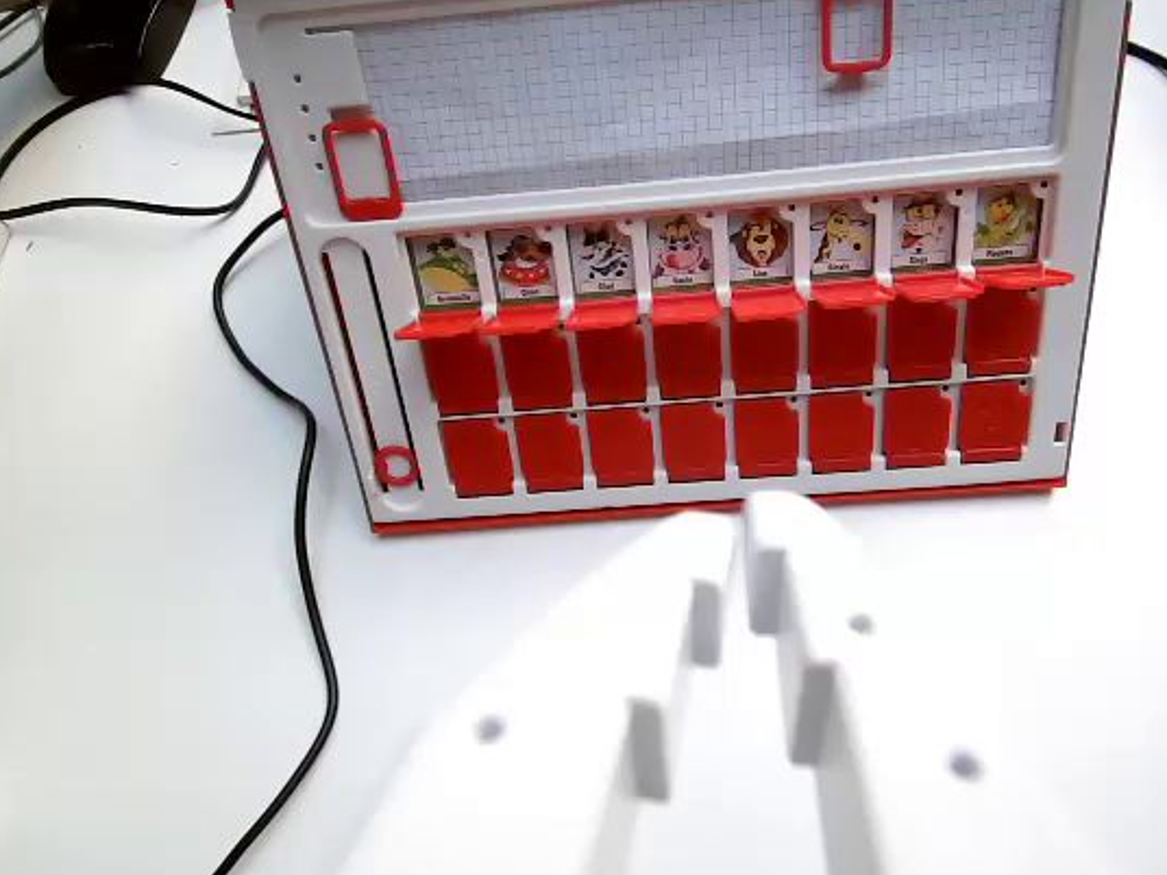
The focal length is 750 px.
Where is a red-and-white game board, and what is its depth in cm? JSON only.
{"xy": [697, 249], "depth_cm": 29.8}
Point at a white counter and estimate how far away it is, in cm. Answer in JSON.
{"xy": [131, 662], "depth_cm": 32.9}
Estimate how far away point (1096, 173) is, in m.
0.281
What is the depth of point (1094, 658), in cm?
30.8
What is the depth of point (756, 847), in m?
0.285
